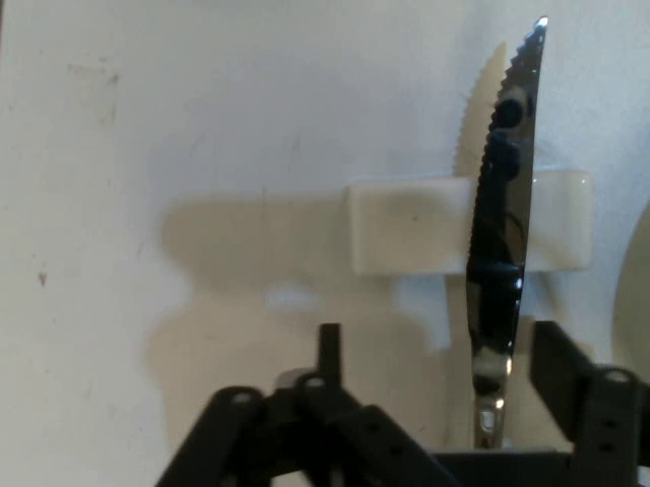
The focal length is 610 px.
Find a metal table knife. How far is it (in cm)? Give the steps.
Location: (502, 208)
Opposite edges: (472, 228), (527, 233)
Size in pixels = √((527 - 472)² + (233 - 228)²) = 55 px
Actual size ≈ 1.7 cm
Distance = focal length × actual size / size in pixels = 610 × 1.7 / 55 = 18.9 cm
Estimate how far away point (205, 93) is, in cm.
21.9
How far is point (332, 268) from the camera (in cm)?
21.9
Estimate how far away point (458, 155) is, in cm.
21.1
